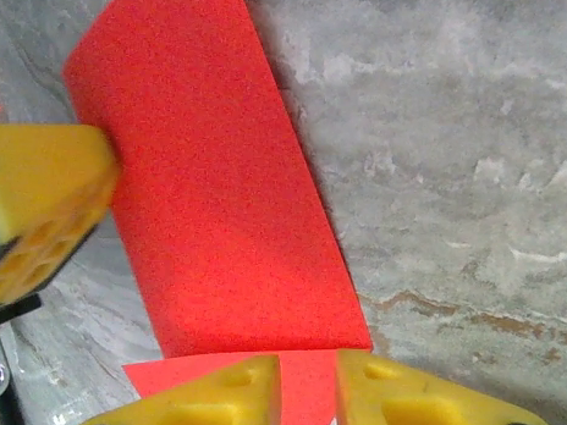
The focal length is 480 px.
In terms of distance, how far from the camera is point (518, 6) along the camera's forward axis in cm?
6.9

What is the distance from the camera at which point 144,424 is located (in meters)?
0.07

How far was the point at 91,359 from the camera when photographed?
265 mm

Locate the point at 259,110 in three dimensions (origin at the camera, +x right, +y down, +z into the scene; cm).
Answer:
(-0.5, -2.4, 11.1)

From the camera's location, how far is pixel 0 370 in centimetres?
43.7

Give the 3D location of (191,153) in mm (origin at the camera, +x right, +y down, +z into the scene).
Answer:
(-26, -17, 135)

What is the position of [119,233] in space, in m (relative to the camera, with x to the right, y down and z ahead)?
(-0.060, 0.008, 0.178)

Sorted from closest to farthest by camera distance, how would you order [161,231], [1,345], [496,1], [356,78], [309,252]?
[496,1] < [356,78] < [309,252] < [161,231] < [1,345]

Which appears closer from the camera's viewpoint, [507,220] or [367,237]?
[507,220]

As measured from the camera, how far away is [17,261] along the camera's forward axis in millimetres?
141

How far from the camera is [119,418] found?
0.07 metres

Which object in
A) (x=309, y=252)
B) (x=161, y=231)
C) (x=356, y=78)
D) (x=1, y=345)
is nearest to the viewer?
(x=356, y=78)

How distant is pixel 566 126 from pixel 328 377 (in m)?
0.08

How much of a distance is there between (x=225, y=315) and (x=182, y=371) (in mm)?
37

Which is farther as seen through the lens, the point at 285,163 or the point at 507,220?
the point at 285,163

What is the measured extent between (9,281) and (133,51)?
0.08 metres

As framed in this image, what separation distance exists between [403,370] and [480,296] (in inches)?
0.80

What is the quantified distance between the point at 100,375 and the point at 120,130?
160 mm

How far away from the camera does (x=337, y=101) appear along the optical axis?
0.10 m

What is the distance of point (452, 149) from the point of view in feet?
0.27

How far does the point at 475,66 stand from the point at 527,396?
0.195 feet

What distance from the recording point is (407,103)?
87 mm

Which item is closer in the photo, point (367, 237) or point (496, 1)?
point (496, 1)
